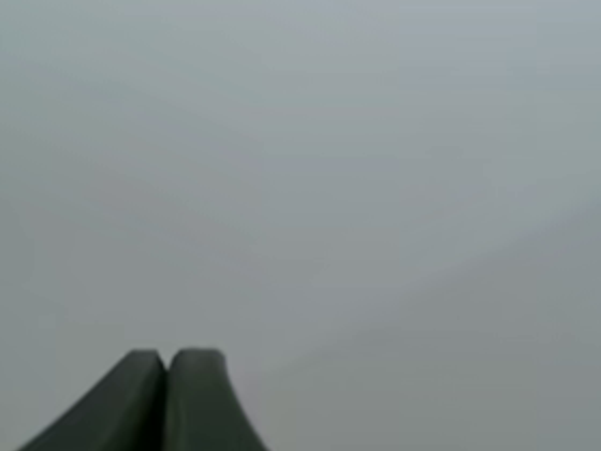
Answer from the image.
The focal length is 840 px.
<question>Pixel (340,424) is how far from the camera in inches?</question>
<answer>17.6 inches</answer>
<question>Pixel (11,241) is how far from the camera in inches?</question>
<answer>15.2 inches</answer>
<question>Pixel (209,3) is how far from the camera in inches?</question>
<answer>13.8 inches</answer>
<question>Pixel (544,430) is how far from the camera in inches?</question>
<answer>18.2 inches</answer>
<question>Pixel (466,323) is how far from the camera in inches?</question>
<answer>16.9 inches</answer>
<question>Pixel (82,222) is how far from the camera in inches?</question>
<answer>15.2 inches</answer>
